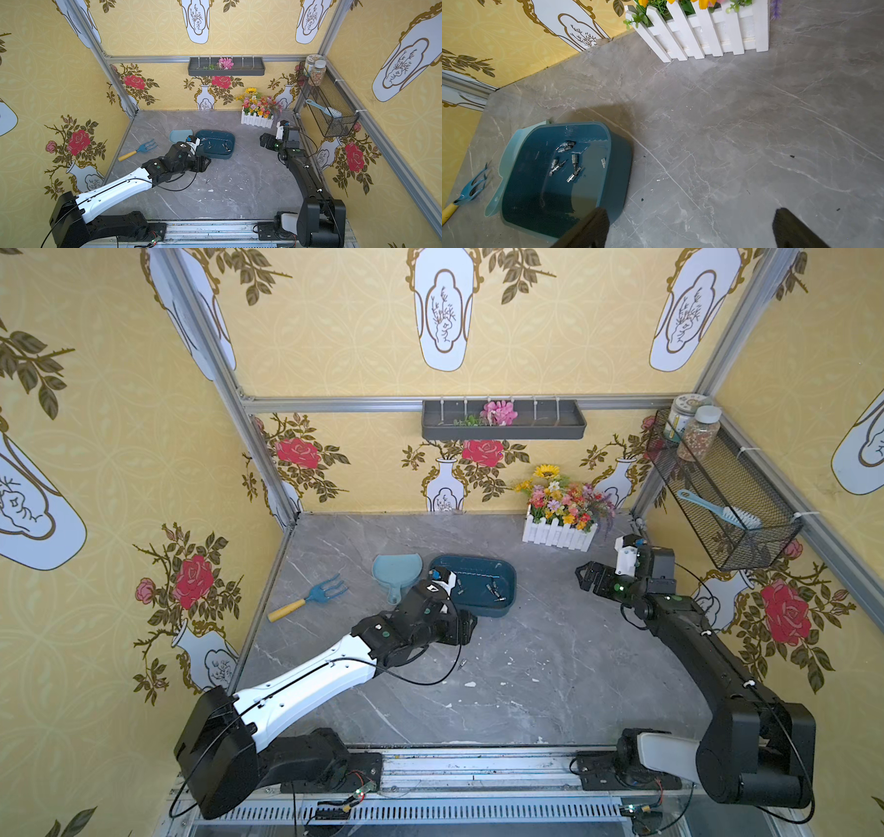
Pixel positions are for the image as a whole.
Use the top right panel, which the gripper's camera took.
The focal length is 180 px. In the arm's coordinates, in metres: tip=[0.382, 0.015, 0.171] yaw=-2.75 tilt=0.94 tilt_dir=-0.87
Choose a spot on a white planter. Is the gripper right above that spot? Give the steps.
White planter: at (716, 35)
Spot straight below the gripper: (736, 207)
Offset right in the image ~ 0.000 m
Offset up in the image ~ 0.230 m
Image right, in the arm's axes = (cos(yaw), sin(yaw)) = (cos(-2.75), sin(-2.75)) = (-0.924, -0.382)
Image up, in the arm's axes = (-sin(yaw), cos(yaw)) = (0.382, -0.924)
Move = offset right * image right + offset up * image up = 0.000 * (-0.924, -0.382) + 0.230 * (0.382, -0.924) = (0.088, -0.213) m
Target = tip + move = (0.382, 0.015) + (0.088, -0.213) = (0.470, -0.198) m
Distance to move = sqrt(0.088**2 + (-0.213)**2) = 0.230 m
Lined up (within 0.02 m)? 0.230 >= 0.02, so no
